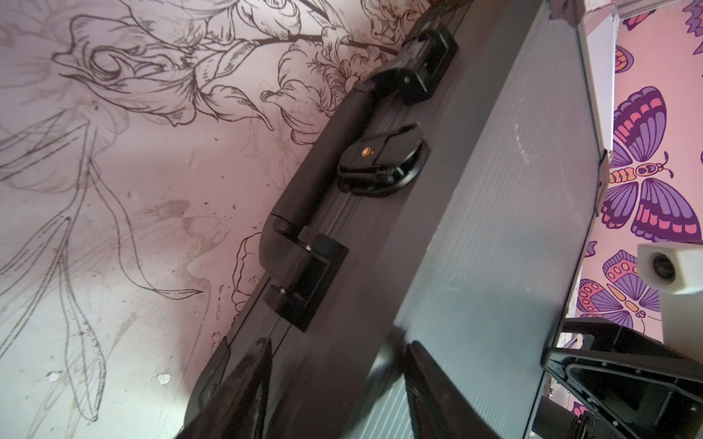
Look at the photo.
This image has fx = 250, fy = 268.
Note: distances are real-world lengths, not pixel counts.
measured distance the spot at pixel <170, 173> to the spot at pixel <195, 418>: 108 mm.
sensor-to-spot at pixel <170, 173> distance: 128 mm.
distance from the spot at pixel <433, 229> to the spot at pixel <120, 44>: 158 mm.
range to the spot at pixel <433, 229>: 94 mm.
